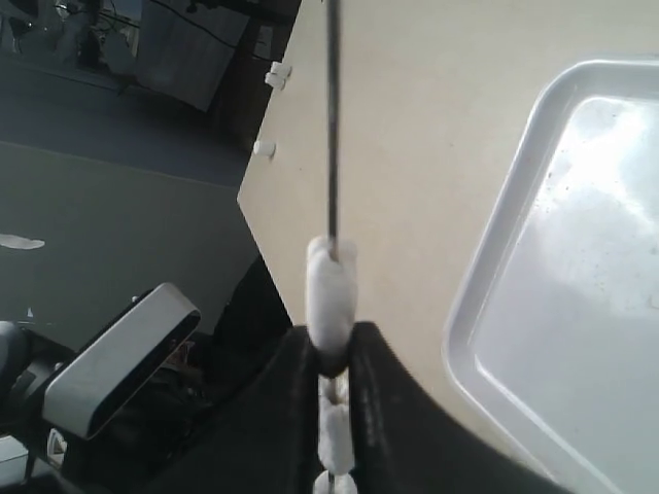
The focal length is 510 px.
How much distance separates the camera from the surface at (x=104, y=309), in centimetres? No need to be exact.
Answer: 167 centimetres.
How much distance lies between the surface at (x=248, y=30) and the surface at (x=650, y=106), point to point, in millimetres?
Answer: 1623 millimetres.
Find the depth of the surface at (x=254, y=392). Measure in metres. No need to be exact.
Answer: 0.09 metres.
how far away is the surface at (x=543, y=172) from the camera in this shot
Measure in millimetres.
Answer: 280 millimetres.
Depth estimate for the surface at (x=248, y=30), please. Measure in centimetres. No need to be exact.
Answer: 169 centimetres.
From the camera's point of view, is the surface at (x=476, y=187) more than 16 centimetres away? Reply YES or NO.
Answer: YES.
